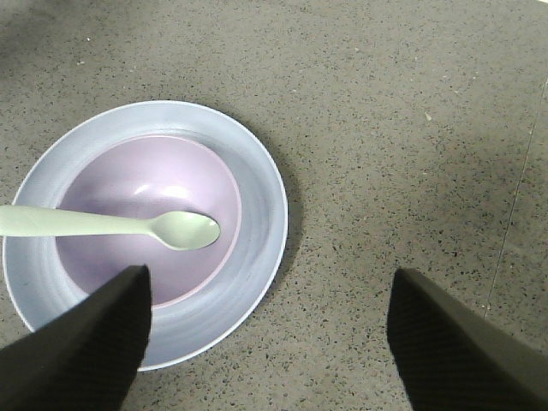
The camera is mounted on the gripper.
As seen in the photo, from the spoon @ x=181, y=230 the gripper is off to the right.
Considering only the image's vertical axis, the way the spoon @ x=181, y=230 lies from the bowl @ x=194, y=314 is up.
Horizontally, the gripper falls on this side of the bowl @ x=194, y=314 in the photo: right
